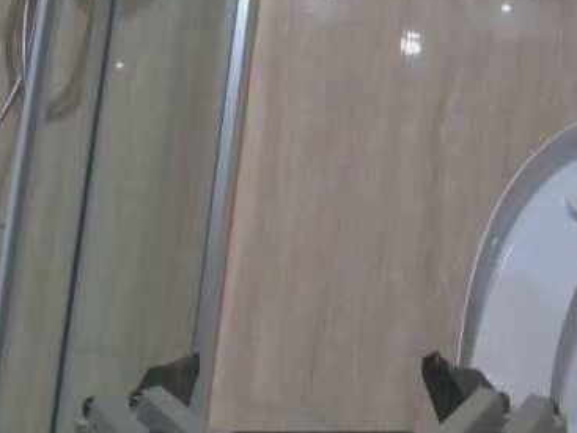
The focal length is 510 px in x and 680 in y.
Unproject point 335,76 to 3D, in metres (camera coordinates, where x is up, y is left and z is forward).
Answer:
(0.194, -0.085, 0.937)

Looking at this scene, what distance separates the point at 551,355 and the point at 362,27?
0.561m

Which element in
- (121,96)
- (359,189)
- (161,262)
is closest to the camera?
(121,96)

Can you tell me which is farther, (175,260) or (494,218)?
(175,260)

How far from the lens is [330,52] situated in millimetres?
940

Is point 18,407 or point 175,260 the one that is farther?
point 175,260

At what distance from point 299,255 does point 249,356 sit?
16.3cm

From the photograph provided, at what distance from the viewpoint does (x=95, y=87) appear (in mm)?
574

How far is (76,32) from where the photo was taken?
0.556 meters

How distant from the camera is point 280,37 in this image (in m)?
0.966

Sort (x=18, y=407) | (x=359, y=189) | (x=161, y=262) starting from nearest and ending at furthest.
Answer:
(x=18, y=407), (x=161, y=262), (x=359, y=189)

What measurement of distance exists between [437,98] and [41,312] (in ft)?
2.198

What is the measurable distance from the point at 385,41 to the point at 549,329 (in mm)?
512

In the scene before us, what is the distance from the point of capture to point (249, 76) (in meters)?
0.972

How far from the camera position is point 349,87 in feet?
3.049

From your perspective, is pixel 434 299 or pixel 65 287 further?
pixel 434 299

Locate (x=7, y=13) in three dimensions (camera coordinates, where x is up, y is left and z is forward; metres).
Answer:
(0.329, 0.608, 1.094)

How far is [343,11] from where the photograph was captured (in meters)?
0.936

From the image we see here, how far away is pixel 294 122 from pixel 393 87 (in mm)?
187

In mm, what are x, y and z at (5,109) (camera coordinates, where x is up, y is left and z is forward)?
(166, 585, 1047)

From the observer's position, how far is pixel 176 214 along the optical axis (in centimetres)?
82.6

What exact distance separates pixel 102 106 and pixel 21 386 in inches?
9.59

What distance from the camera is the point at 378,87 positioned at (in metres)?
0.916
